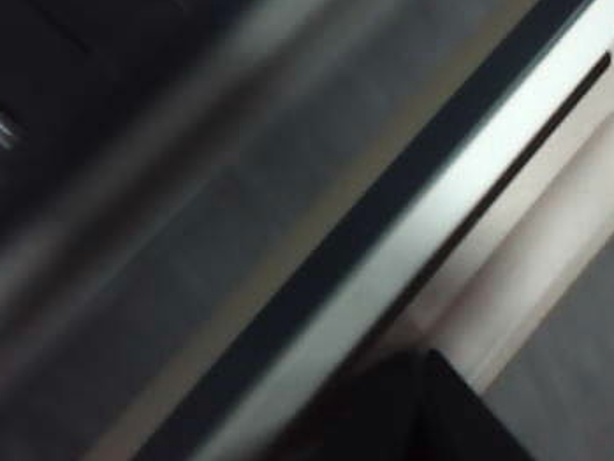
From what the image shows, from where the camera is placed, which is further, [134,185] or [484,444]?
[134,185]

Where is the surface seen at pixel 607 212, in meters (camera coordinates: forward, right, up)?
(0.110, 0.043, 0.002)

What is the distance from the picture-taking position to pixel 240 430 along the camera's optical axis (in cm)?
9.3

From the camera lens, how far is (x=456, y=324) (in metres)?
0.112

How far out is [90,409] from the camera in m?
0.301

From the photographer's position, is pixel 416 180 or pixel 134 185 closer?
pixel 416 180

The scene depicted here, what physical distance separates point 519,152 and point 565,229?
0.048 feet

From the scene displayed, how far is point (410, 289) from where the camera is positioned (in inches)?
3.94

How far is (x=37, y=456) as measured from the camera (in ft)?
0.986

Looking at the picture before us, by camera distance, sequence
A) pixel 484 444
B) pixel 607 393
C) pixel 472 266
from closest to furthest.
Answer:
1. pixel 484 444
2. pixel 472 266
3. pixel 607 393

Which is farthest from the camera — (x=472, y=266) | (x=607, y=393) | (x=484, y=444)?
(x=607, y=393)

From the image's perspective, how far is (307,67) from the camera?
0.307 meters

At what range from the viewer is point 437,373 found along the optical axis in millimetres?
109

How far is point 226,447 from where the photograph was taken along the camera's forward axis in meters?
0.093

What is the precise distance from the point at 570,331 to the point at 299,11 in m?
0.160

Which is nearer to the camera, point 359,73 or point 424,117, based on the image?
point 424,117

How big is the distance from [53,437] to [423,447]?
0.734ft

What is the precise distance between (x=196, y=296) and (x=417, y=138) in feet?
0.701

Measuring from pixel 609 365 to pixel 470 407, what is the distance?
0.213m

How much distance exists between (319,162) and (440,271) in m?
0.198

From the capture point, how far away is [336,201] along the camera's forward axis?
0.344ft

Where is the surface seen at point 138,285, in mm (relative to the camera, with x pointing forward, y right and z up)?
(304, -60, -20)

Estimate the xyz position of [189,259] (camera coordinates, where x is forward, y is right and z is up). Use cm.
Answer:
(30.4, -4.3, -1.0)
